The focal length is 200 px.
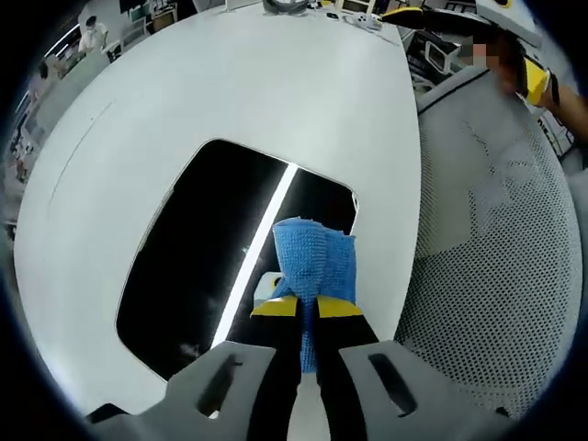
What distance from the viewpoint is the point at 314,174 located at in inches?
6.77

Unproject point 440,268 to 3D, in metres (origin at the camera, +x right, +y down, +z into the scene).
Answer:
(0.132, 0.049, 0.147)

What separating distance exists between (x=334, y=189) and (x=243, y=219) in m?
0.08

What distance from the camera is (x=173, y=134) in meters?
0.18

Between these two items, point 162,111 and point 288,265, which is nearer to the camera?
point 288,265

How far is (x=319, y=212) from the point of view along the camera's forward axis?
0.523 ft

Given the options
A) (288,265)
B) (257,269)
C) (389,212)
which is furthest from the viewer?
(389,212)

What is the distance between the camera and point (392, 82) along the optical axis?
270mm

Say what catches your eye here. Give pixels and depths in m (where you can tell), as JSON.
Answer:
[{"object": "white counter", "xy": [230, 92], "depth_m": 0.210}, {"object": "mirror", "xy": [220, 266]}]

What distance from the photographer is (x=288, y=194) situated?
0.16m

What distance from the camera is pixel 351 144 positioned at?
7.61 inches

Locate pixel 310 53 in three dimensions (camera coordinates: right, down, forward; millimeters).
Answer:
(17, -315, 277)

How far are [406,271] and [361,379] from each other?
0.13 metres

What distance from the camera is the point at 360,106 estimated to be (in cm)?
22.2

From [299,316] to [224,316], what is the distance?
6.4cm

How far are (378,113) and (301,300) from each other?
0.24 m

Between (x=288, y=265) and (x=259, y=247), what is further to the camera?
(x=259, y=247)

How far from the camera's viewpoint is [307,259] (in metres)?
0.12
